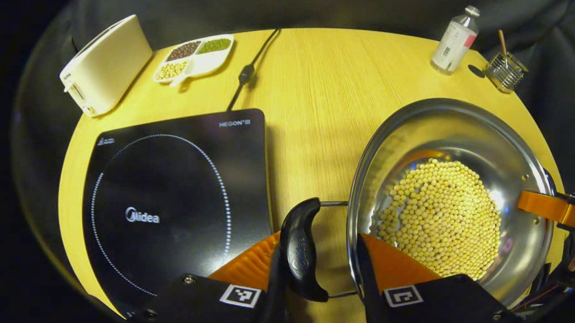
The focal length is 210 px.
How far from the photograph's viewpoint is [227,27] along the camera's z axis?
0.377 metres

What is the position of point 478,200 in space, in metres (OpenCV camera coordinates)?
(0.221, 0.060, 0.168)

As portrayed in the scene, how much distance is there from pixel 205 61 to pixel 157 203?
29.3 centimetres

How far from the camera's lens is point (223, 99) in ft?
0.945

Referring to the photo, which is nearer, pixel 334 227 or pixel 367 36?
pixel 334 227

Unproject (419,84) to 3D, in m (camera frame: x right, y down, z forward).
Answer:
(0.223, -0.149, 0.283)

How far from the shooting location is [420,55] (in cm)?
32.3

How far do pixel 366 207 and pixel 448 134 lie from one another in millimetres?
126

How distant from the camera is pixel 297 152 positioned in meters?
0.239

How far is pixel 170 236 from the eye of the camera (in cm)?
15.0

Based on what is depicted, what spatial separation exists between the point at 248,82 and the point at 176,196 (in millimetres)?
223

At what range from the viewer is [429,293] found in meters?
0.053

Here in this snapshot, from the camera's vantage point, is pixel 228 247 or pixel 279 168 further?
pixel 279 168

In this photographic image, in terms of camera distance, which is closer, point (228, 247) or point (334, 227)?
point (228, 247)

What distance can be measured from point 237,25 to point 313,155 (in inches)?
15.69

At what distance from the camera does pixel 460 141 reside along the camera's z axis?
172 millimetres

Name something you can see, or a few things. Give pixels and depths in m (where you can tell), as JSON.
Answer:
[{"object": "wire basket", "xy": [504, 71]}, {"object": "steel pot", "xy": [461, 131], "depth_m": 0.162}, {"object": "cream toaster", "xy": [101, 65]}, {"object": "black induction cooktop", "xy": [173, 203], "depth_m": 0.163}, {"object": "plastic bottle", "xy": [454, 42], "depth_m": 0.227}]

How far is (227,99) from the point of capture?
288 millimetres
